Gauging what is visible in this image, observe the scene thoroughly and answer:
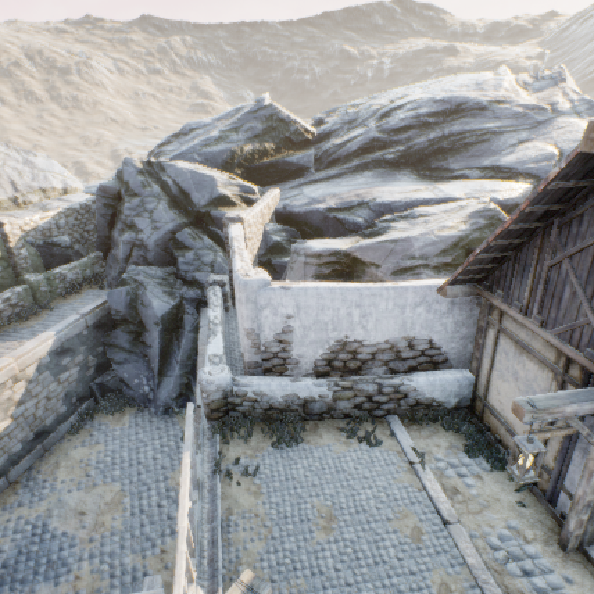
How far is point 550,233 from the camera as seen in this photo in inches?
263

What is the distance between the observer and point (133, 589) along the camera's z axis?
9.52 meters

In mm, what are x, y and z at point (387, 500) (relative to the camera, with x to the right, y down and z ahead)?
(1633, 3664, 7713)

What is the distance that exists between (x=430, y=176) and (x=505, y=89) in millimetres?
6613

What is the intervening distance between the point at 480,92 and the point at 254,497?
72.0 feet

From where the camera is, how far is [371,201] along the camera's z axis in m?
17.5

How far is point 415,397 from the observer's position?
31.7 feet

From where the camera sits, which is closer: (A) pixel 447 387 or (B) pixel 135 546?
(A) pixel 447 387

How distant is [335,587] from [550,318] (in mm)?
5150

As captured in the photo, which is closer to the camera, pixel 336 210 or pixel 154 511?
pixel 154 511

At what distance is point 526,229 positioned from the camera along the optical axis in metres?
6.84

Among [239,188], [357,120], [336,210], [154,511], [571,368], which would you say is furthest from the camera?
[357,120]

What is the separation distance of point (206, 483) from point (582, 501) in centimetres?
618

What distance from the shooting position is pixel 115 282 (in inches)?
680

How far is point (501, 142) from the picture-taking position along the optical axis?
65.1 ft

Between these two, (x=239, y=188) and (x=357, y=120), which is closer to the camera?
(x=239, y=188)

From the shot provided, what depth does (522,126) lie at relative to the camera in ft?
66.6

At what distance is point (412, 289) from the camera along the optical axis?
365 inches

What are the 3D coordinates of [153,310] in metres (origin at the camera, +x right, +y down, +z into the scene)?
(-5.12, 0.51, 15.70)

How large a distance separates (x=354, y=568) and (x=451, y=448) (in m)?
3.45

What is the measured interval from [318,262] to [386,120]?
487 inches

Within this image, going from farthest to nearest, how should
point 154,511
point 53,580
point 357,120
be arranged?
point 357,120 → point 154,511 → point 53,580

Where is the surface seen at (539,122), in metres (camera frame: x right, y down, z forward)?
(10.41, -7.40, 20.25)
